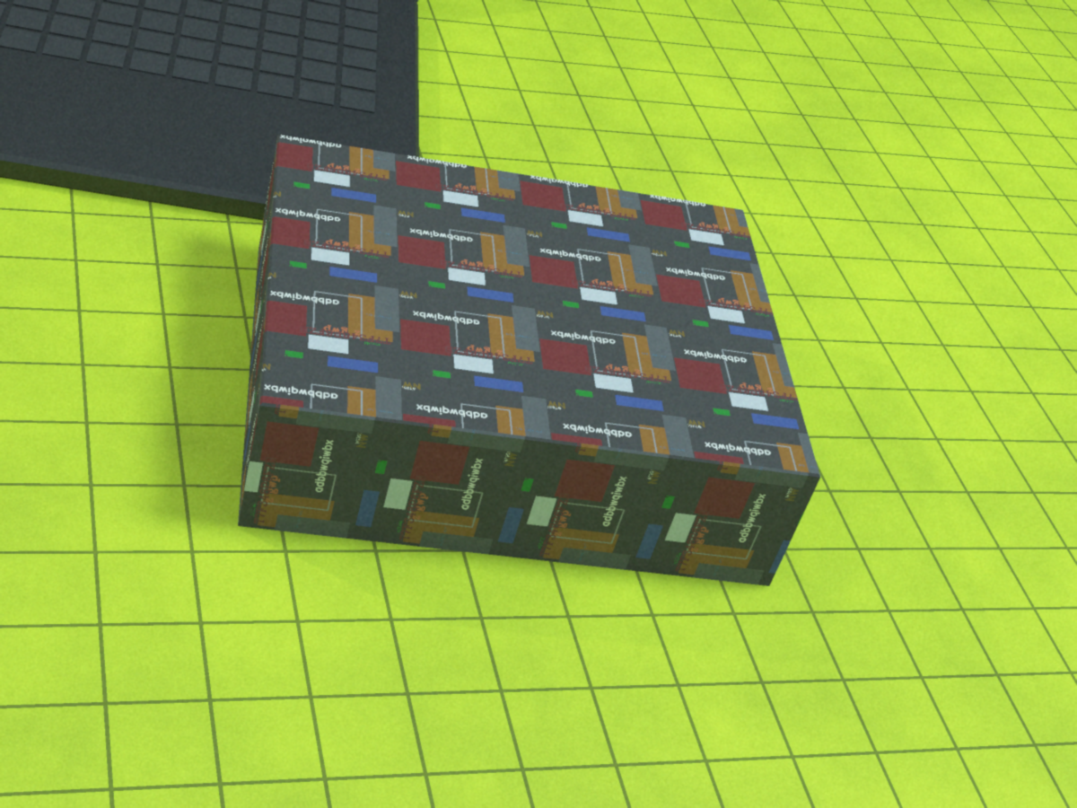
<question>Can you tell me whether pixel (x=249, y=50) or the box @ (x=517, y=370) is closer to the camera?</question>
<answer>the box @ (x=517, y=370)</answer>
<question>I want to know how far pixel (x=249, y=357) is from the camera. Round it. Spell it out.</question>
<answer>twenty-six inches</answer>
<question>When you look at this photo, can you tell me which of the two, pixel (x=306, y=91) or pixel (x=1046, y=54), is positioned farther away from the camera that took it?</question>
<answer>pixel (x=1046, y=54)</answer>
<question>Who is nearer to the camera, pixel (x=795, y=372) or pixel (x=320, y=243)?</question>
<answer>pixel (x=320, y=243)</answer>
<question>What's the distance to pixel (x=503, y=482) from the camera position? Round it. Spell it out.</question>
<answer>twenty-three inches</answer>
